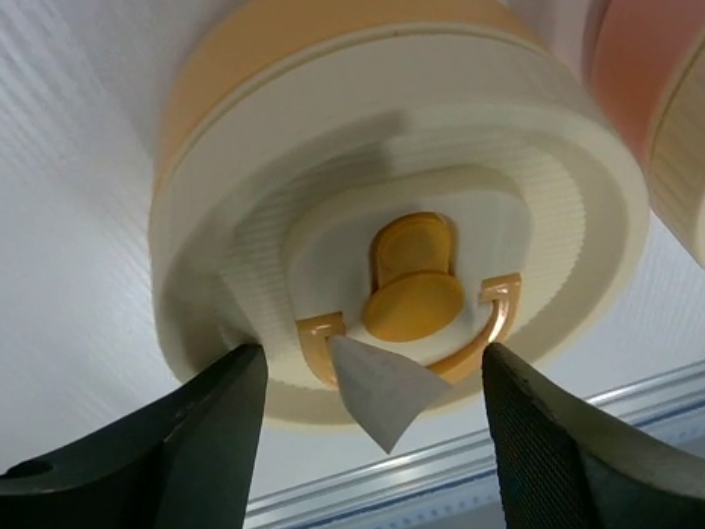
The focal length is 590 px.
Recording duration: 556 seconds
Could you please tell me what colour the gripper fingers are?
Black

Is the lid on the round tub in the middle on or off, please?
The lid is on the tub.

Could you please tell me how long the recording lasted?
The recording lasted 556 seconds.

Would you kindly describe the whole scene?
A round tub with a cream lid sits on a pale surface between two dark gripper fingers. The lid has an orange-yellow piece in the middle, a curved handle and a small pale flap. Part of a pinkish object shows at the upper right, and a shiny metallic-looking strip runs along the lower right.

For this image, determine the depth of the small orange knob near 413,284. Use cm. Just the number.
13

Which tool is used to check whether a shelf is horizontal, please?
A spirit level

